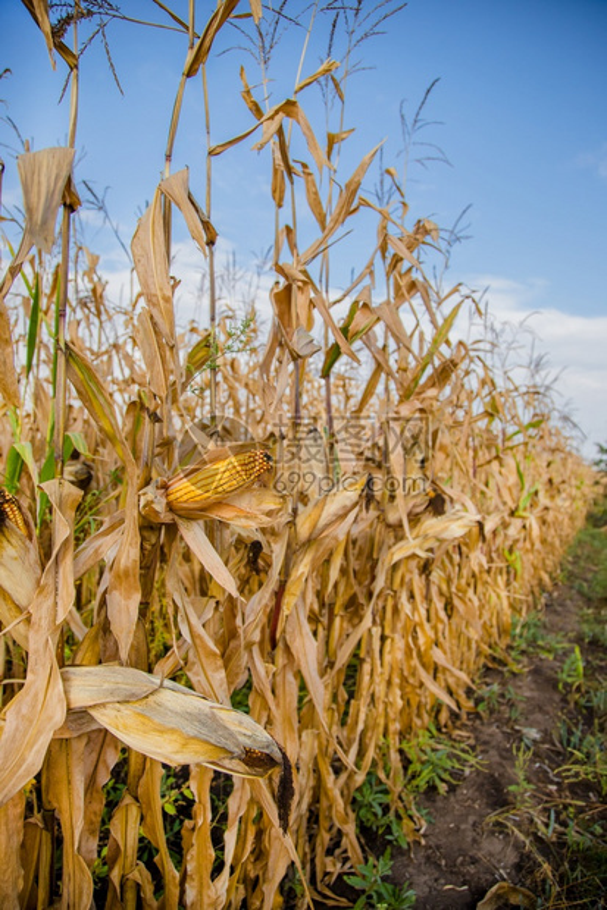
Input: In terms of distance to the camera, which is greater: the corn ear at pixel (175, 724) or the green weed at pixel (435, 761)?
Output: Farther: the green weed
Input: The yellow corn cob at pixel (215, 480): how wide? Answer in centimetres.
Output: Just about 4.4cm.
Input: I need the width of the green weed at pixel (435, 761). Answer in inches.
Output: Somewhere near 7.0in.
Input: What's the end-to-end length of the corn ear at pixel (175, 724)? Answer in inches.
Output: Roughly 11.4in.
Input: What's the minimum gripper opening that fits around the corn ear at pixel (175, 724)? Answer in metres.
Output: My estimate is 0.086m.
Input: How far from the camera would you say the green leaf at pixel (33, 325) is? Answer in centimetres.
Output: About 78.8cm.
